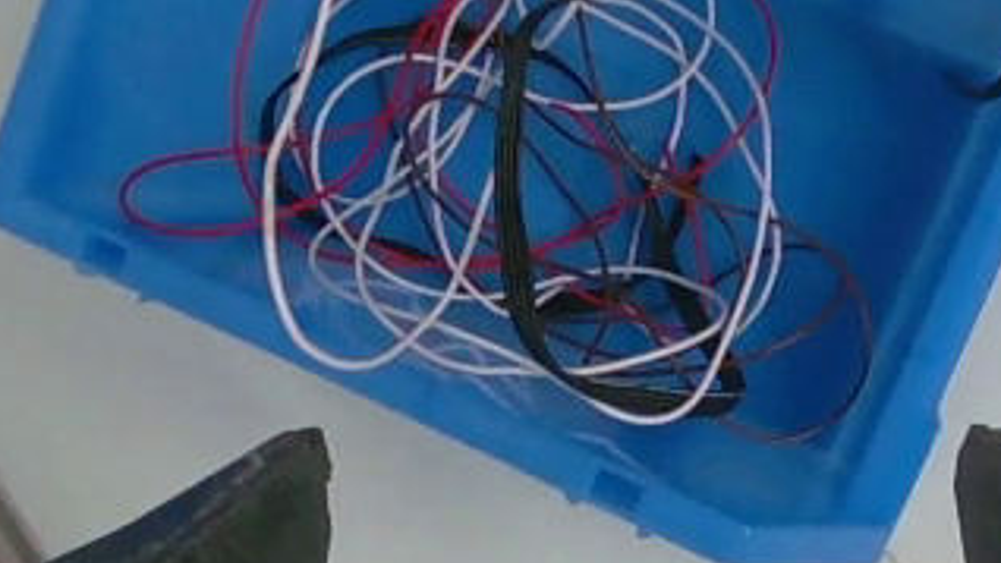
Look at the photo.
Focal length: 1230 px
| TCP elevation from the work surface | 23 centimetres. |
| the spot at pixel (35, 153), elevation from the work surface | 11 centimetres. |
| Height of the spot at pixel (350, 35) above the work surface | 2 centimetres. |
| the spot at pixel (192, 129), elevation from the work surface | 6 centimetres. |
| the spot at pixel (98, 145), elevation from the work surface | 9 centimetres. |
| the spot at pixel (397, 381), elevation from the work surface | 11 centimetres. |
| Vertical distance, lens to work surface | 38 centimetres. |
